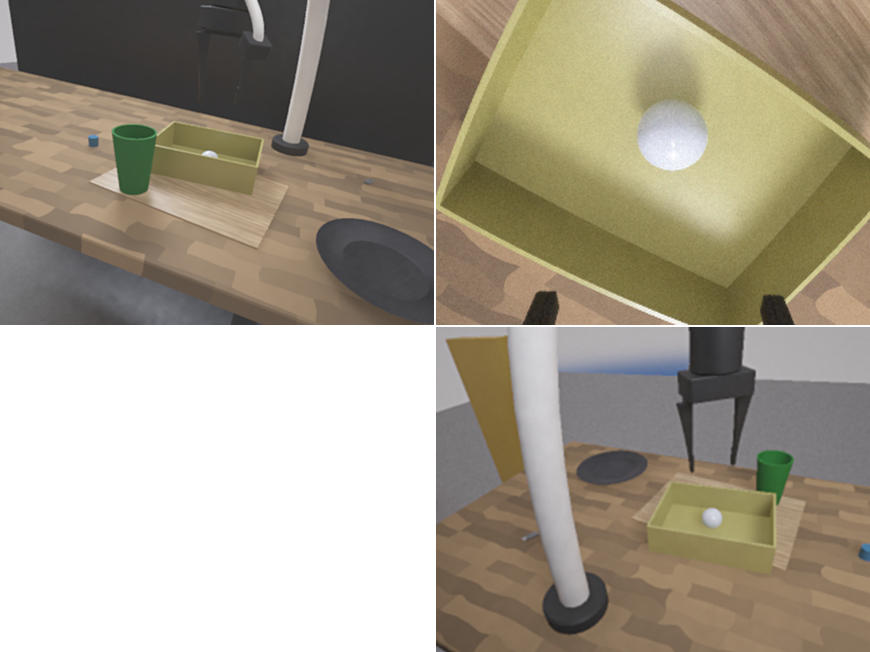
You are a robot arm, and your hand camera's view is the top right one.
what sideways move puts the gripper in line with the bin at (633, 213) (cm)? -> The lateral move that lines the hand up with the bin at (633, 213) is 2 centimetres to the left.
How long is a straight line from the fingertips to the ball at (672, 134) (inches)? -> The distance from the fingertips to the ball at (672, 134) is 4 inches.
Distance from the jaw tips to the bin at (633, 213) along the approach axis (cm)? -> The approach depth from the fingertips to the bin at (633, 213) is about 13 centimetres.
